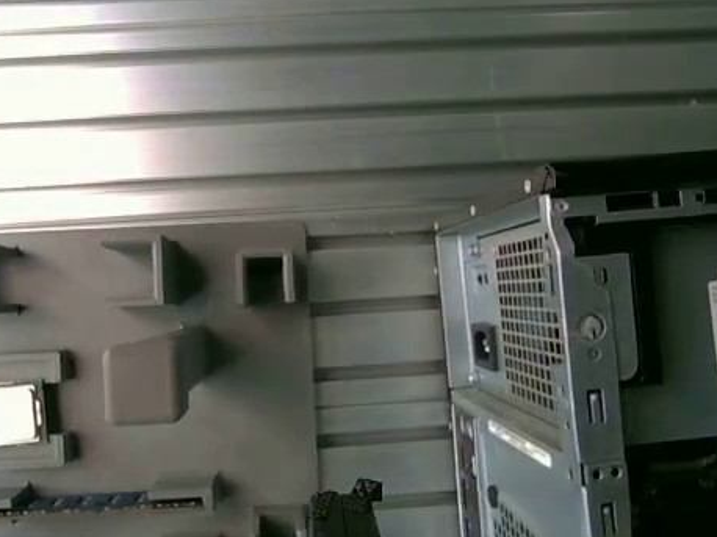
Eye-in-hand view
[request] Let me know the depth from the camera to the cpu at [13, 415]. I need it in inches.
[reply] 13.1 in
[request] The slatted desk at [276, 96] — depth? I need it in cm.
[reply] 38.0 cm
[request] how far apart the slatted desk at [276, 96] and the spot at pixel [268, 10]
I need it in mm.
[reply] 54 mm
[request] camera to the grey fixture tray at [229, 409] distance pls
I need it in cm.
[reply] 36.1 cm
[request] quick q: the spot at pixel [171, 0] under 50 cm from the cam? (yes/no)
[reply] Yes
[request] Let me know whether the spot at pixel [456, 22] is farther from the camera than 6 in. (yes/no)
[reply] Yes
